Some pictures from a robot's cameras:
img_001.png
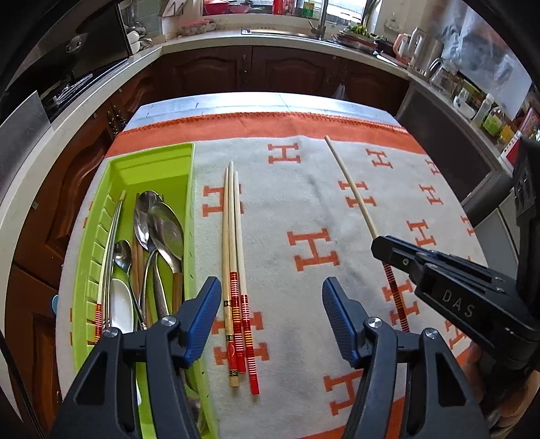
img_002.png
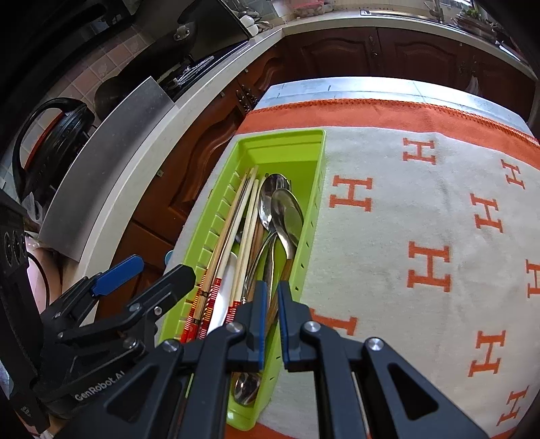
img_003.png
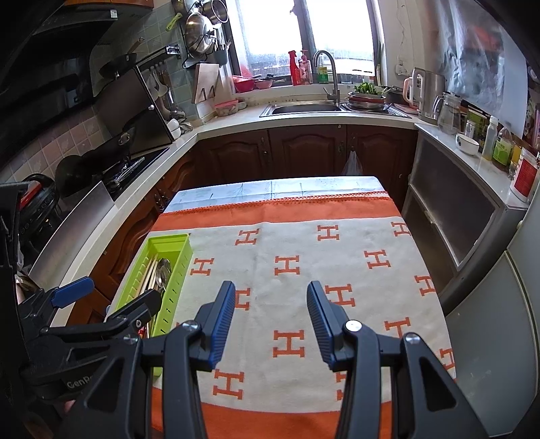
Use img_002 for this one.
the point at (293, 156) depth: 25.1 centimeters.
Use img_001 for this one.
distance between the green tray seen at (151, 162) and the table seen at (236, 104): 24.0 centimeters.
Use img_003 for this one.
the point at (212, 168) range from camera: 102.6 centimeters.
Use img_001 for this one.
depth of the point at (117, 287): 15.7 centimeters.
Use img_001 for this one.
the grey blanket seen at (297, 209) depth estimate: 23.5 centimeters.
